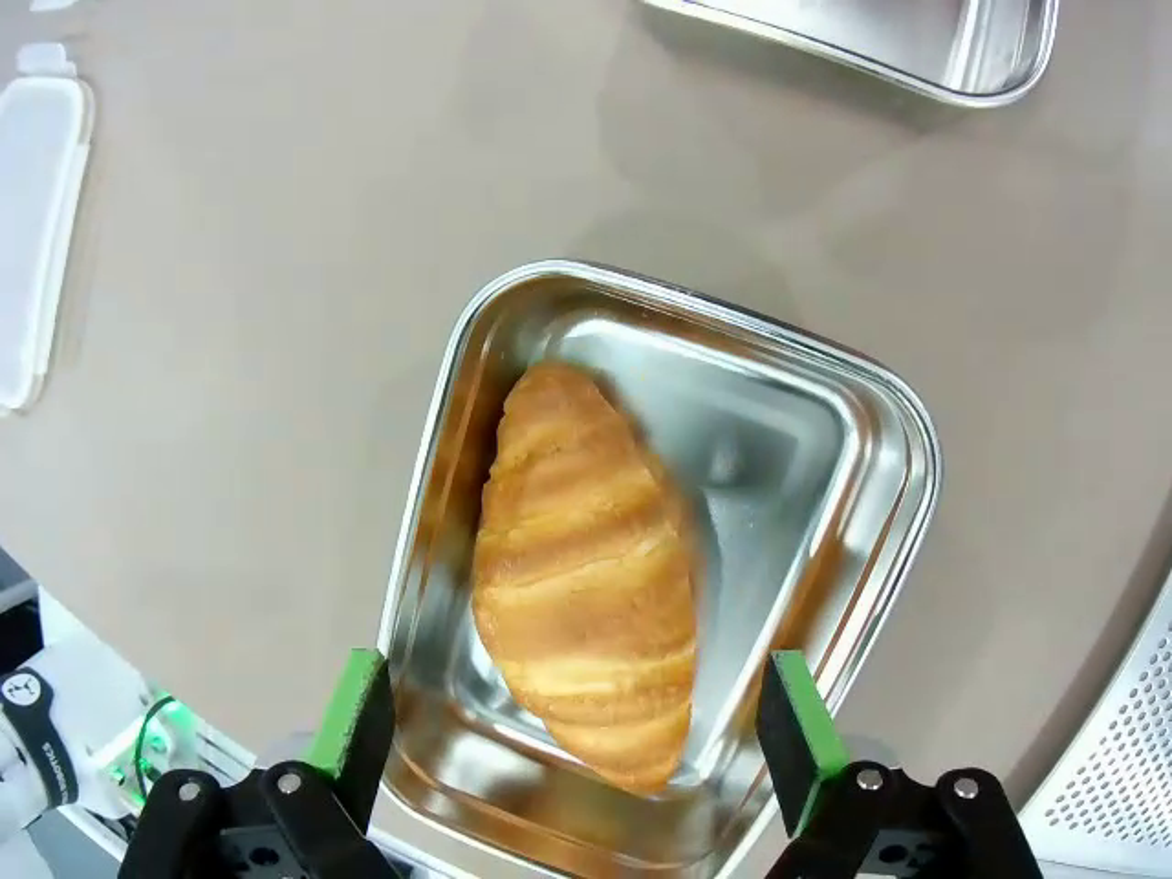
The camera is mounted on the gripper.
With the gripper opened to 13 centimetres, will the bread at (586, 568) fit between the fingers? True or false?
true
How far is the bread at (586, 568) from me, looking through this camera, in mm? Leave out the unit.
180
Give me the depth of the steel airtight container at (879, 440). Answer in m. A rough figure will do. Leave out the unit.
0.19
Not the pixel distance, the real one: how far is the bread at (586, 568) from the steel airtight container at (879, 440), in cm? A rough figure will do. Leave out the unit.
9
